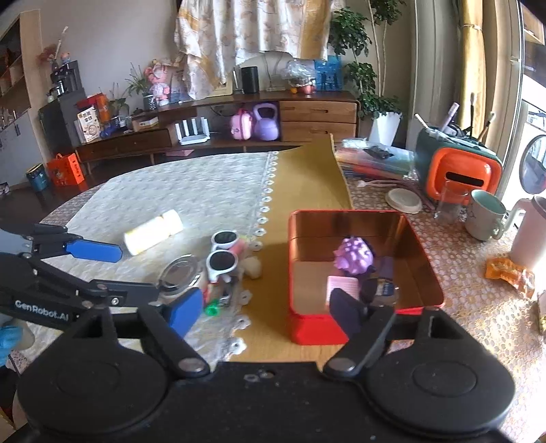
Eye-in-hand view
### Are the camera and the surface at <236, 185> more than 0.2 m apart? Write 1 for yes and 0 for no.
1

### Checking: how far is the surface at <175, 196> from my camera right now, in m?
0.559 m.

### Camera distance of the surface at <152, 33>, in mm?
1437 mm.

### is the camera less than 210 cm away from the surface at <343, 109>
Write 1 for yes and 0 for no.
1

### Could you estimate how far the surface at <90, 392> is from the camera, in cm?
3.8 cm.

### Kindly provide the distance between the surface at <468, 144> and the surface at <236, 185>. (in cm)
51.7 cm.

